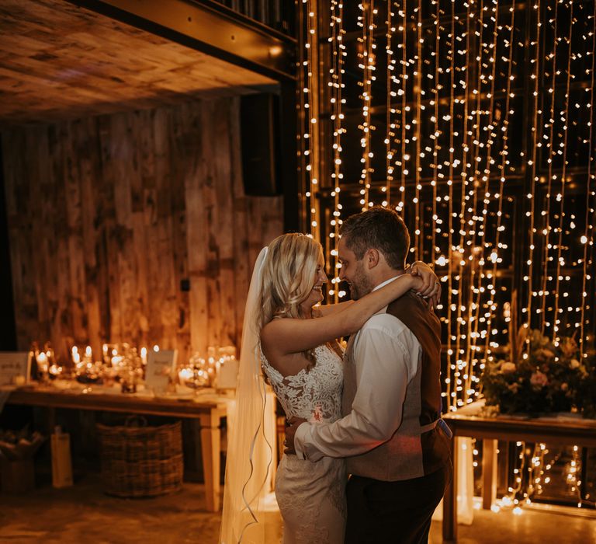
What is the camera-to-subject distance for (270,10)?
4570 millimetres

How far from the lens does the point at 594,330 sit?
409cm

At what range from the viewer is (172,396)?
4.50m

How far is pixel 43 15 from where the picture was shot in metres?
3.24

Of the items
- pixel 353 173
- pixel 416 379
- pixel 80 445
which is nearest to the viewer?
pixel 416 379

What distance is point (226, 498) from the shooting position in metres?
2.92

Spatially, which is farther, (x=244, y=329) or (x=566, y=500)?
(x=566, y=500)

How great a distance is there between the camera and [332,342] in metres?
2.71

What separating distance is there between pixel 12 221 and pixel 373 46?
3.37 meters

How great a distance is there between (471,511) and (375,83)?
2.74 metres

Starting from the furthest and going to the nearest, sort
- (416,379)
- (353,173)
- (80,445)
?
1. (80,445)
2. (353,173)
3. (416,379)

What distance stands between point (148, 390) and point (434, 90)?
2.73 meters

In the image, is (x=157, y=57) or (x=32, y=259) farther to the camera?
(x=32, y=259)

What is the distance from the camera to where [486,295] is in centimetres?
439

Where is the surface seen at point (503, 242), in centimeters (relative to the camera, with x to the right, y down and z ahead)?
(128, -18, 436)

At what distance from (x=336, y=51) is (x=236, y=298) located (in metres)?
1.84

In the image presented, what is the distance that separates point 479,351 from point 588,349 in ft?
2.11

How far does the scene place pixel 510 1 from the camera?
4.24 metres

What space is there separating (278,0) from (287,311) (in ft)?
9.39

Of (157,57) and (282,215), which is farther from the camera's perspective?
(282,215)

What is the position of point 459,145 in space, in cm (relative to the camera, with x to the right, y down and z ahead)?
(103, -81, 446)

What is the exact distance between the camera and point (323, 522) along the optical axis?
7.61 ft

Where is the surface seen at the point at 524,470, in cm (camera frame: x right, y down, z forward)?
(141, 123, 435)
